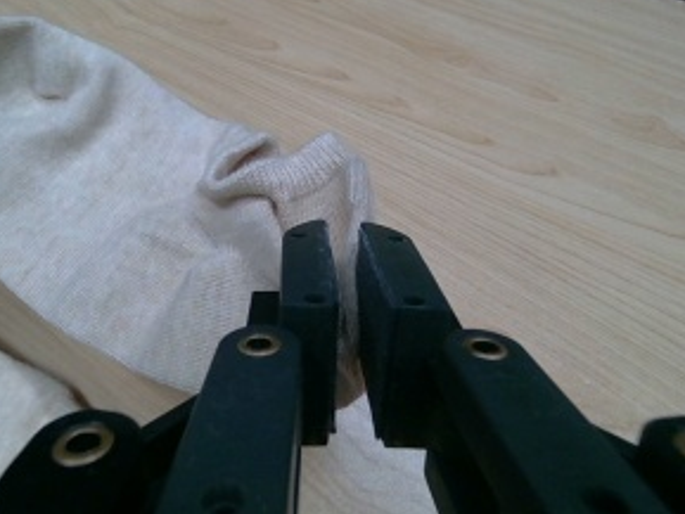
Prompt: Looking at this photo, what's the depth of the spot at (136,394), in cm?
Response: approximately 15.8 centimetres

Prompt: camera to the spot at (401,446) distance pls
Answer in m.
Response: approximately 0.081 metres

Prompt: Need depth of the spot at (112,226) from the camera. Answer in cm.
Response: approximately 13.3 centimetres

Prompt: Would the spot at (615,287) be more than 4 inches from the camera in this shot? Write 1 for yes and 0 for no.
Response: 1

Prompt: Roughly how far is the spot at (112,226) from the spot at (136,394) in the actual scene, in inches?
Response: approximately 2.2 inches

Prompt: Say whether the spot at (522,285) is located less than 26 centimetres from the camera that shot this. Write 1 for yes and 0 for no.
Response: 1

